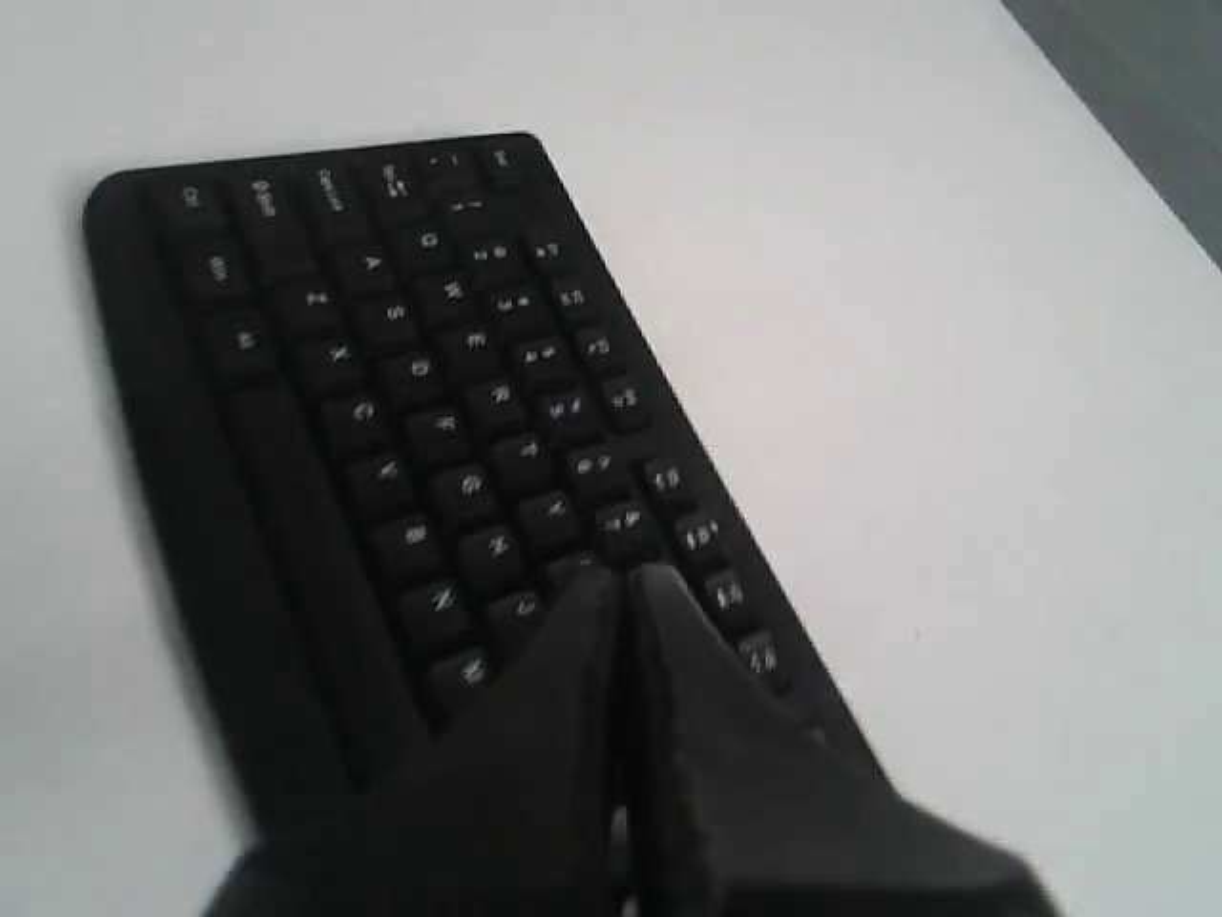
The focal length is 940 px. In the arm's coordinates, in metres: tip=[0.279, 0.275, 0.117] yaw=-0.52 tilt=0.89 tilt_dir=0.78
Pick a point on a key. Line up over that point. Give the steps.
Key: at (239, 348)
Going straight down, the gripper lands at: (434, 797)
Error right in the picture ~ -0.064 m
Error up in the picture ~ 0.104 m
Picture right, in the arm's axes = (cos(yaw), sin(yaw)) = (cos(-0.52), sin(-0.52)) = (0.868, -0.497)
Picture up, in the arm's axes = (-sin(yaw), cos(yaw)) = (0.497, 0.868)
Move = error right * picture right + error up * picture up = -0.064 * (0.868, -0.497) + 0.104 * (0.497, 0.868) = (-0.004, 0.122) m
New position = tip + move = (0.279, 0.275) + (-0.004, 0.122) = (0.275, 0.397) m
Distance to move = sqrt((-0.004)**2 + 0.122**2) = 0.122 m
Lined up before the move (within 0.02 m)? 0.122 >= 0.02, so no
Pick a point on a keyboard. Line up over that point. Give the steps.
Keyboard: at (401, 409)
Going straight down, the gripper lands at: (434, 797)
Error right in the picture ~ -0.021 m
Error up in the picture ~ 0.094 m
Picture right, in the arm's axes = (cos(yaw), sin(yaw)) = (cos(-0.52), sin(-0.52)) = (0.868, -0.497)
Picture up, in the arm's axes = (-sin(yaw), cos(yaw)) = (0.497, 0.868)
Move = error right * picture right + error up * picture up = -0.021 * (0.868, -0.497) + 0.094 * (0.497, 0.868) = (0.028, 0.092) m
New position = tip + move = (0.279, 0.275) + (0.028, 0.092) = (0.307, 0.367) m
Distance to move = sqrt(0.028**2 + 0.092**2) = 0.096 m
Lined up before the move (within 0.02 m)? 0.096 >= 0.02, so no
